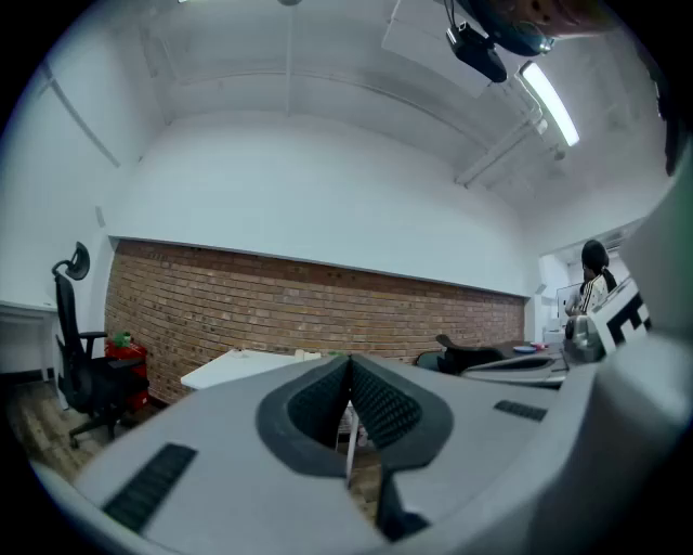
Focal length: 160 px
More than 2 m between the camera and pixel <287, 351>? Nope.
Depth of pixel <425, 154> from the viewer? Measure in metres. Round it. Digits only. 1.6
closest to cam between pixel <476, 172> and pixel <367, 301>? pixel <367, 301>
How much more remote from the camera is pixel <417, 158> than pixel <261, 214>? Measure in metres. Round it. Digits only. 0.5
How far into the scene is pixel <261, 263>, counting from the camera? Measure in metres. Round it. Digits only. 1.1
